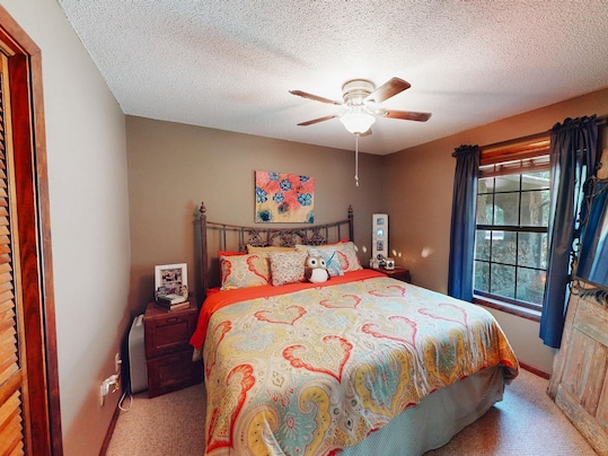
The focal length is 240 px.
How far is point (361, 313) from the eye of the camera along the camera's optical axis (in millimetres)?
1835

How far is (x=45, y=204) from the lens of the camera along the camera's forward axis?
0.93 metres

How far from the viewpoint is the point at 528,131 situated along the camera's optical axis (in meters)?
2.39

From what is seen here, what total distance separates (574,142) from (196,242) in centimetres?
361

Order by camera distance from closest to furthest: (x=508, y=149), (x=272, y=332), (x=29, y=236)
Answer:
1. (x=29, y=236)
2. (x=272, y=332)
3. (x=508, y=149)

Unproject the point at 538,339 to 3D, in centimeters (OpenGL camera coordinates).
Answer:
(223, -106, -237)

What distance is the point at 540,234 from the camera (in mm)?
2473

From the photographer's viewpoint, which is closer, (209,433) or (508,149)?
(209,433)

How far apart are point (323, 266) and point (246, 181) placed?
1.37 meters

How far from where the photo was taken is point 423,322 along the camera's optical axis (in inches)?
66.3

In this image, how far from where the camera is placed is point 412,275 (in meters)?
3.57

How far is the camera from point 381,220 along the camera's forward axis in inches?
149

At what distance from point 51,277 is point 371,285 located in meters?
2.36

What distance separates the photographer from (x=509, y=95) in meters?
2.07

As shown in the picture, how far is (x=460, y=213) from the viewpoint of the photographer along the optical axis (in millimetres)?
2848

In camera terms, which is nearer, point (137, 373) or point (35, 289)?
point (35, 289)

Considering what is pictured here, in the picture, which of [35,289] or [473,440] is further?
[473,440]

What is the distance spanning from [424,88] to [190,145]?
7.58 ft

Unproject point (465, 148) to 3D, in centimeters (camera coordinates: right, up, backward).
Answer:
(184, 91, -282)

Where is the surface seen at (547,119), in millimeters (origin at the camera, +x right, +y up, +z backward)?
(2216, 991, -2268)

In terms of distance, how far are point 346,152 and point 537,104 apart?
206cm

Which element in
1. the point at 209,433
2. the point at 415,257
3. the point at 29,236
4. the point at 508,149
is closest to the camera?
the point at 29,236

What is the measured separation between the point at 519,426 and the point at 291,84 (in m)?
2.98
